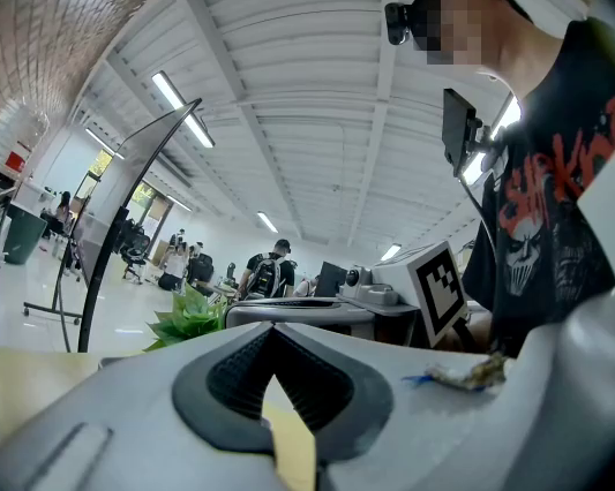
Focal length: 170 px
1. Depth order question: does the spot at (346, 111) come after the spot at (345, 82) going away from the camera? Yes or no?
Yes
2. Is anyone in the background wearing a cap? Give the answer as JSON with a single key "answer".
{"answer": "yes"}
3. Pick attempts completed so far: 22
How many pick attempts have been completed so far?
So far, 22 pick attempts have been completed.
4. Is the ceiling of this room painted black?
No, it's white.
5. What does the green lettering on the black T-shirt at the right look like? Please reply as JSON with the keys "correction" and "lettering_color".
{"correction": "The lettering on the black T-shirt is red, not green.", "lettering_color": "red"}
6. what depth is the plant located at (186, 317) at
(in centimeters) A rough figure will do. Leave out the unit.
25
